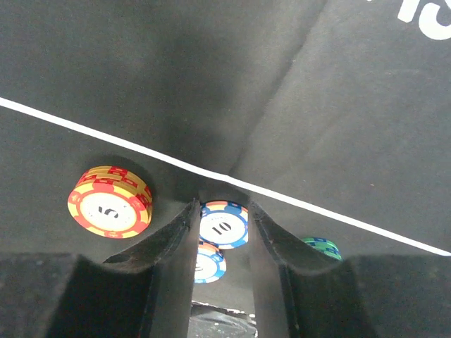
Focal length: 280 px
What distance is the blue-and-white chip at pixel x=224, y=218 from the camera at, in m? Answer: 0.159
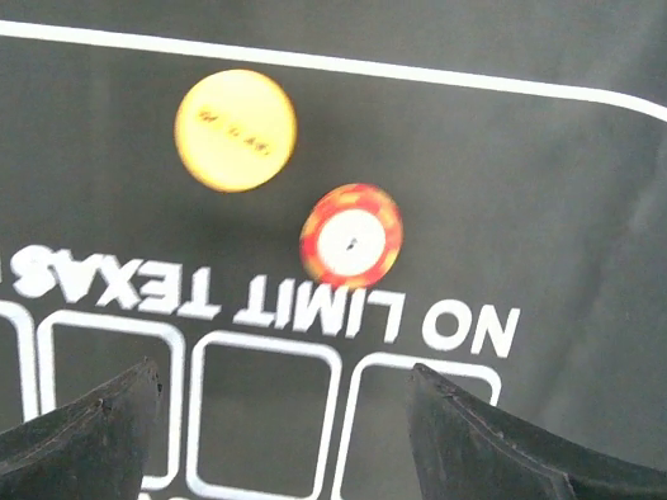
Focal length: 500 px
What distance is the yellow disc at pixel x=235, y=126 from the camera at, in m? Answer: 0.208
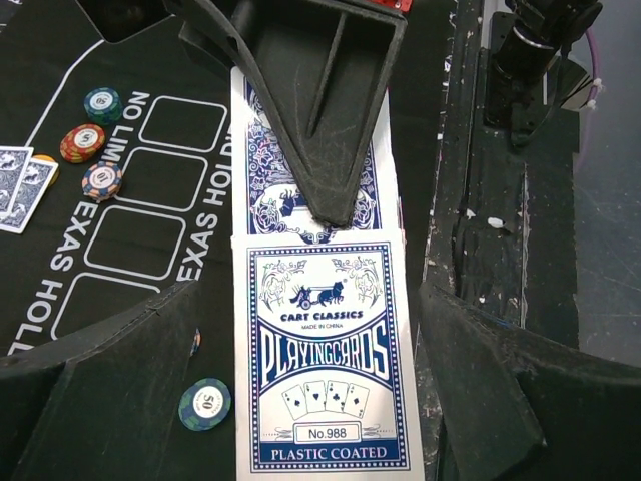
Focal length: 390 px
What distance is the card at pixel x=38, y=172 from the camera at, in m? Answer: 0.439
